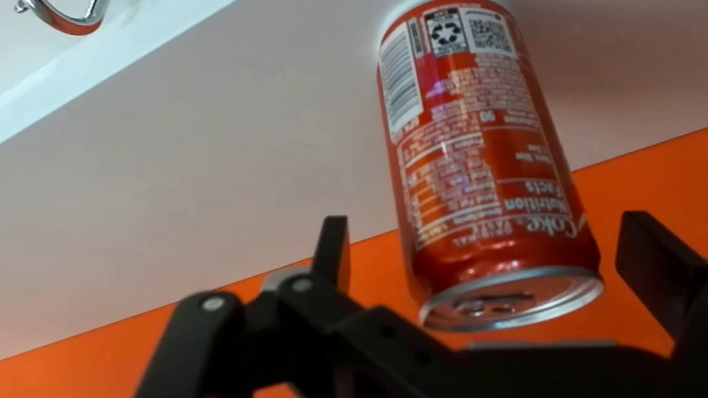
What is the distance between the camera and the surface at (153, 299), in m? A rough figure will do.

approx. 0.42m

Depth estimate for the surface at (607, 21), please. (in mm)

approx. 190mm

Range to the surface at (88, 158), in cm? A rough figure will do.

approx. 25cm

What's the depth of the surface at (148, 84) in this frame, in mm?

approx. 205mm

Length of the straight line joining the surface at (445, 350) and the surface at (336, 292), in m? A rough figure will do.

approx. 0.03m

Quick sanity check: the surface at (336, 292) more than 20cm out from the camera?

no

